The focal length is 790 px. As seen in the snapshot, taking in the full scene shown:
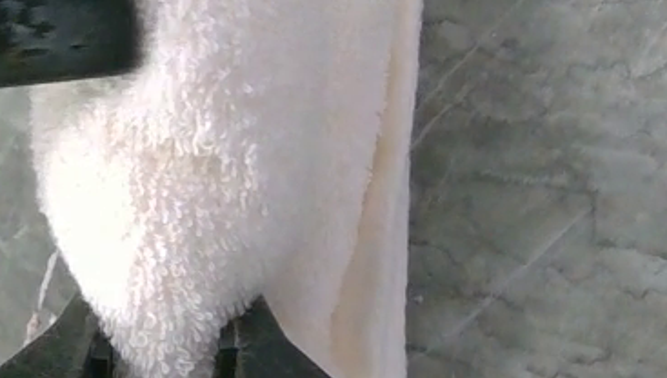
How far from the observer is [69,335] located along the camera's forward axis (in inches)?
4.07

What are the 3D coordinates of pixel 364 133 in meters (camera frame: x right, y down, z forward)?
(0.005, -0.009, 0.137)

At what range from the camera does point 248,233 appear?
0.114 metres

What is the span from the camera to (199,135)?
0.376 feet

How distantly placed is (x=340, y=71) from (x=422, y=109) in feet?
0.118

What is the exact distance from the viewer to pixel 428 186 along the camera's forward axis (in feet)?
0.534

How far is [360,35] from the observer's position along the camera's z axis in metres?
0.136

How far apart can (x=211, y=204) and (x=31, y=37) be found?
3.5 centimetres

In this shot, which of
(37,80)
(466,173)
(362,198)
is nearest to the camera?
(37,80)

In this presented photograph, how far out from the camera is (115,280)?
108 millimetres

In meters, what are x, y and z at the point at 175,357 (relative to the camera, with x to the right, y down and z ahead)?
(-0.021, 0.022, 0.103)

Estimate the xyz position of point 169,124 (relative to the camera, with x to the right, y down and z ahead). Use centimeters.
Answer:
(-2.4, -0.9, 11.4)

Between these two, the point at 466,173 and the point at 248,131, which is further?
the point at 466,173

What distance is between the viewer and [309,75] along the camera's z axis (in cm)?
12.5

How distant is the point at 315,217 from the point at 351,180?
1.1cm

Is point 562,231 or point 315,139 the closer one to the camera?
point 315,139

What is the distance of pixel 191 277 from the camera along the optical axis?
0.109 metres

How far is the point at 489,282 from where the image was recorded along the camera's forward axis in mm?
155

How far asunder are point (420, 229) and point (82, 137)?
0.074 meters

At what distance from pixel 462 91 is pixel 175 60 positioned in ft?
0.212

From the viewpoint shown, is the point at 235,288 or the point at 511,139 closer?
the point at 235,288

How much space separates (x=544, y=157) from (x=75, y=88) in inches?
3.30

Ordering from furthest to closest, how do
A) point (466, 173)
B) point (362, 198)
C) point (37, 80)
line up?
point (466, 173)
point (362, 198)
point (37, 80)
